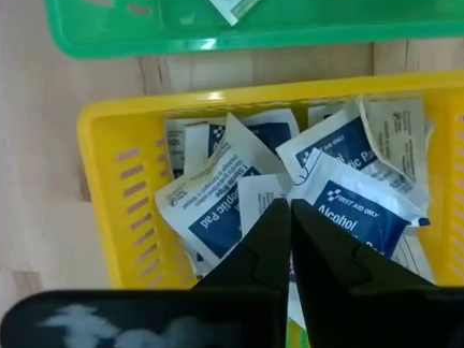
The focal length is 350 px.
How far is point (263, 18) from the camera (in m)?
0.151
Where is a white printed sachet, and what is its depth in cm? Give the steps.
Pixel: (197, 201)
Opposite edges: (180, 235), (263, 144)
Apparent span = sqrt((263 - 180)^2 + (235 - 144)^2) = 123 px
True span ≈ 5.0 cm
Depth = focal length * true span / apparent span = 350 * 5.0 / 123 = 14.2 cm
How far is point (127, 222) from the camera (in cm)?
13.3
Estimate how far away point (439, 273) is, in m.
0.161
